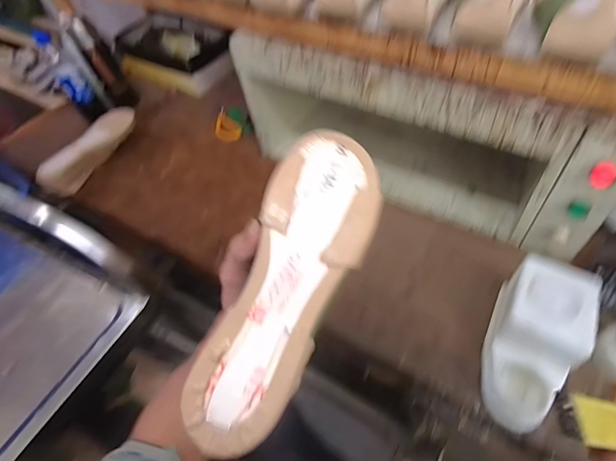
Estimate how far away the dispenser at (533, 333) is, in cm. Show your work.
Edges: (563, 263), (509, 431)
Real span ≈ 24.6 cm
Span in pixels = √((563 − 509)² + (431 − 263)²) = 176 px
Focal length ≈ 350 px
Distance from the camera = focal length × real span / span in pixels = 350 × 24.6 / 176 = 48.9 cm
